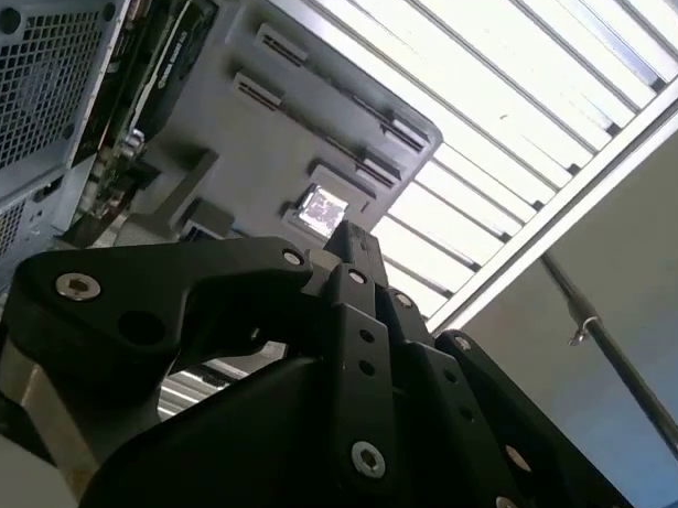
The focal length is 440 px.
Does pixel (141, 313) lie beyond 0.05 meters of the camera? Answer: yes
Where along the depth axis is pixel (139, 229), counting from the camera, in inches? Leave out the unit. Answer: 9.5
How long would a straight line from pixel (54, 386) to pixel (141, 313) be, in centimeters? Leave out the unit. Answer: 1.6
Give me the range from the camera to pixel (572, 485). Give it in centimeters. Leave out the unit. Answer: 7.8
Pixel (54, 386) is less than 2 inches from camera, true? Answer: no
